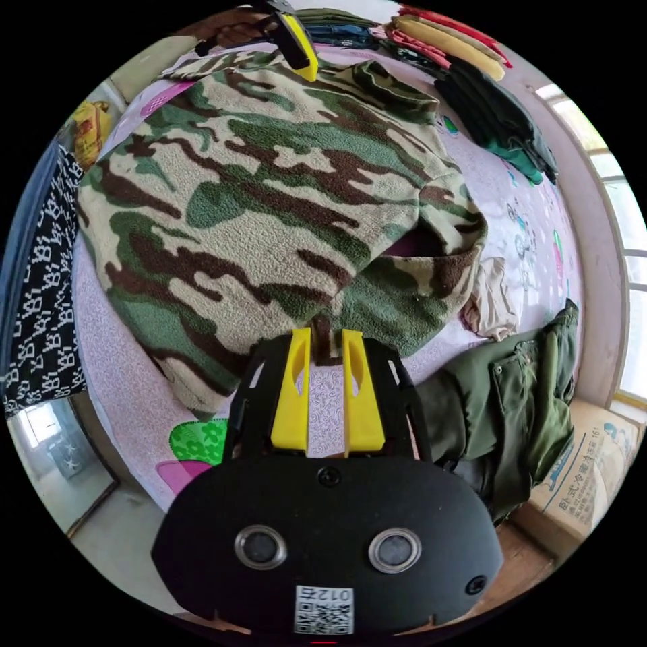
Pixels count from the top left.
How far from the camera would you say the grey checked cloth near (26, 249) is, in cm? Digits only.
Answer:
no grey checked cloth visible
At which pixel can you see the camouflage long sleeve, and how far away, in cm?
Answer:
(269, 195), 18.2 cm
